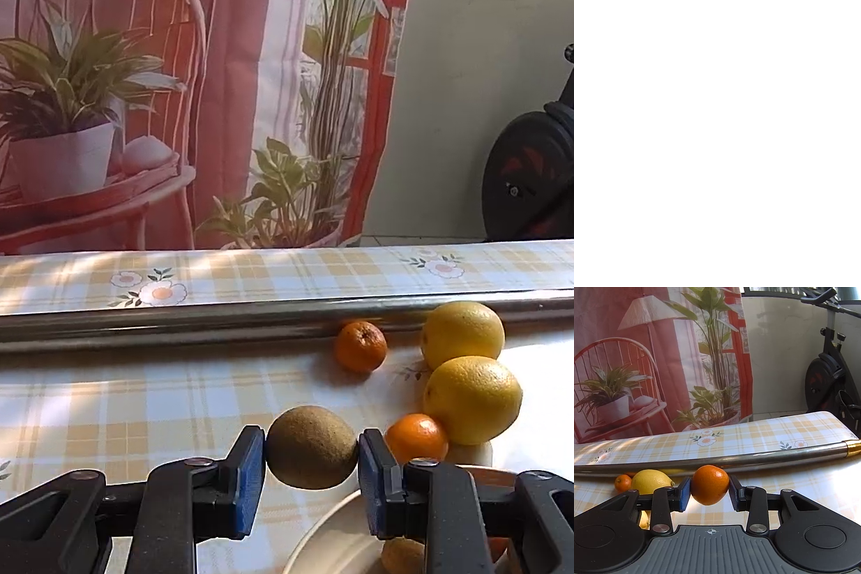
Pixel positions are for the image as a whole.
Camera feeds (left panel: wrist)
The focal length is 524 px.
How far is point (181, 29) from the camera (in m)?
0.586
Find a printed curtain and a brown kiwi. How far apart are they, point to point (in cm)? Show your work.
Printed curtain: pixel (75, 53), depth ≈ 49.6 cm
Brown kiwi: pixel (312, 447), depth ≈ 14.0 cm
Gap in the image plane ≈ 42.5 cm
Depth gap = 49.6 - 14.0 = 35.6 cm
Total distance = √(gap in the image plane² + depth gap²) = √(42.5² + 35.6²) = 55.4 cm
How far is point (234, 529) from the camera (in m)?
0.099
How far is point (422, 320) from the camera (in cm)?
38.3
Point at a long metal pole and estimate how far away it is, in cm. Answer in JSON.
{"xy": [109, 325], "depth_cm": 32.4}
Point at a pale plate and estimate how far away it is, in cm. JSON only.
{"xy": [332, 549], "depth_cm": 22.3}
